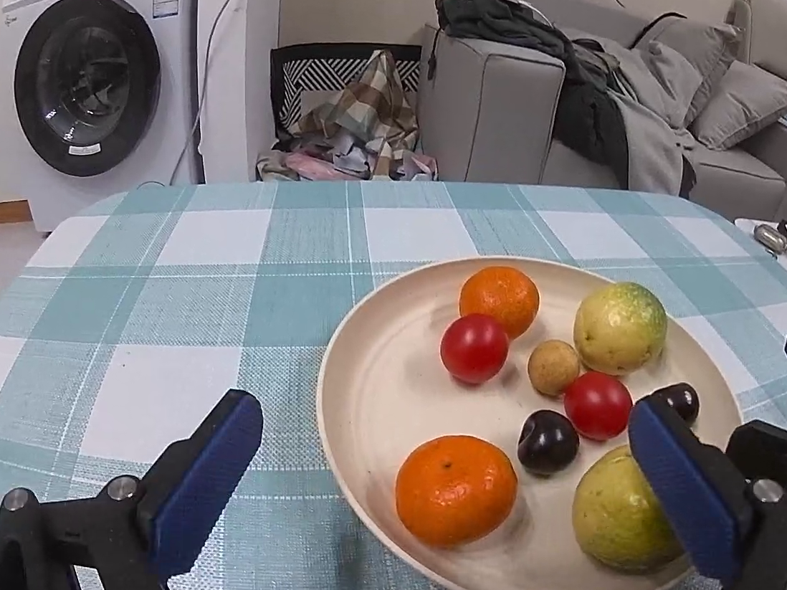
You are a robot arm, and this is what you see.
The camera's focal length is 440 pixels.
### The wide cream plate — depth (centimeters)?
19.1 cm.

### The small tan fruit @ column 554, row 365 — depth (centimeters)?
19.0 cm.

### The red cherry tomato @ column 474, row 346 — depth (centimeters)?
18.7 cm.

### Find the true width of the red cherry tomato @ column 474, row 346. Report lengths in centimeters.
3.1 cm.

